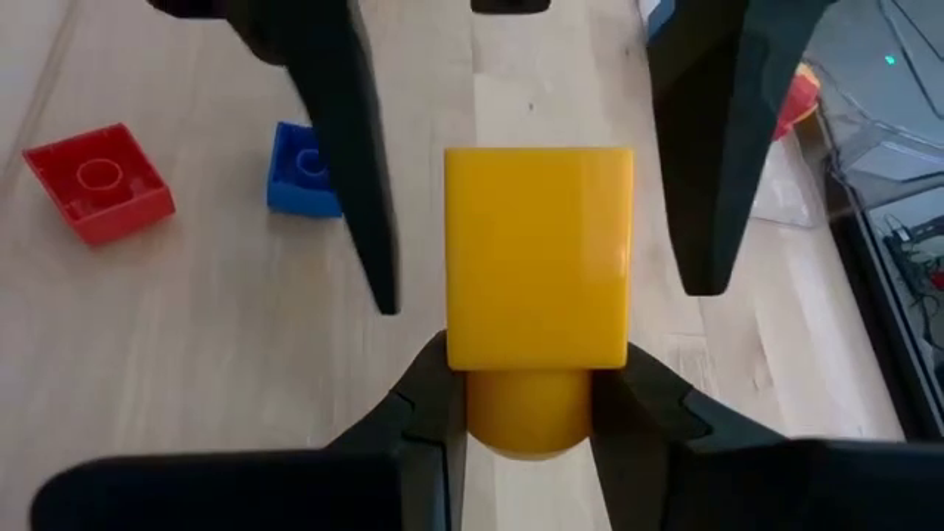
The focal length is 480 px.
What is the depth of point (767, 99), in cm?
9.2
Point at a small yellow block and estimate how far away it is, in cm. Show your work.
Location: (539, 201)
Edges: (539, 149), (539, 369)
Size in pixels = 369 - 149 = 220 px
Actual size ~ 3.7 cm
Distance = focal length * actual size / size in pixels = 480 * 3.7 / 220 = 8.1 cm
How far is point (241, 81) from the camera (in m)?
0.22
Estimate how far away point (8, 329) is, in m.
0.16
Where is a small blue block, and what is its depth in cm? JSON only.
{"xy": [300, 193], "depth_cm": 19.5}
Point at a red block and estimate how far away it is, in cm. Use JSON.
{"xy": [106, 189], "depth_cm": 16.5}
